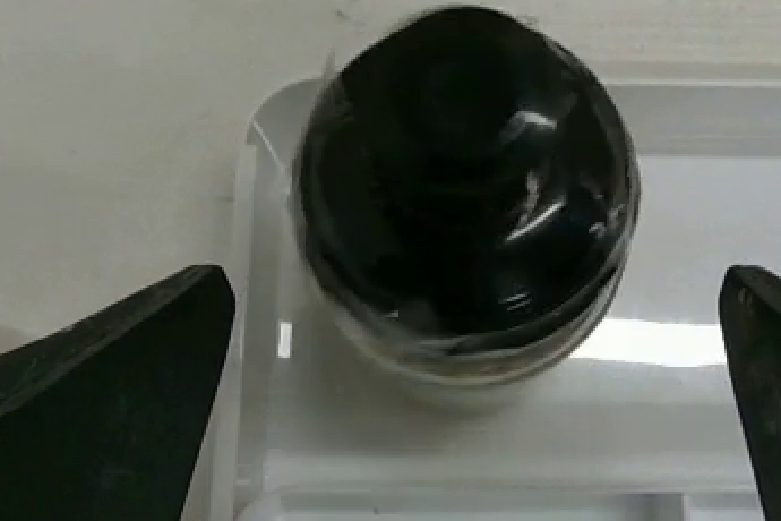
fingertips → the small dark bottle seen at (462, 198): 0.9 in
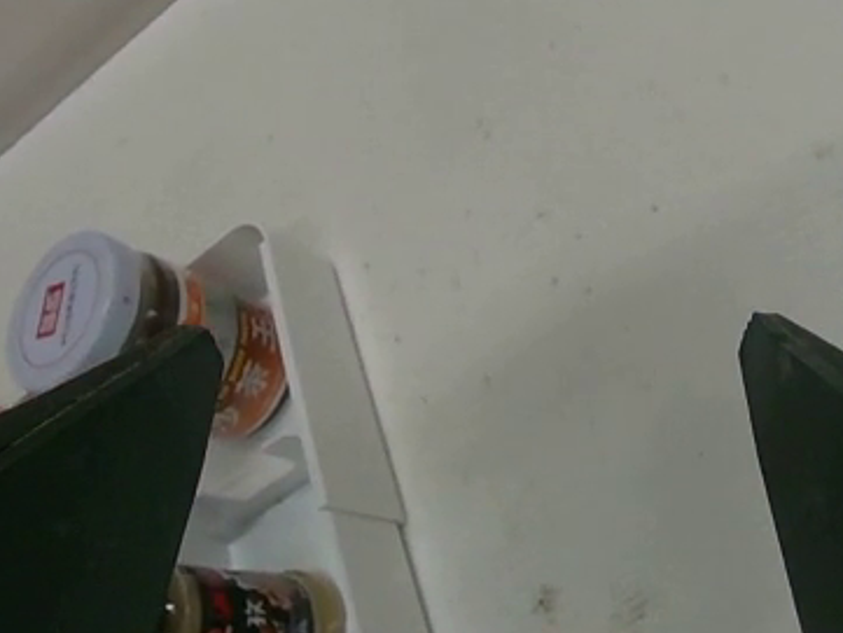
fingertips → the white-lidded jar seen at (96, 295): 8.7 in
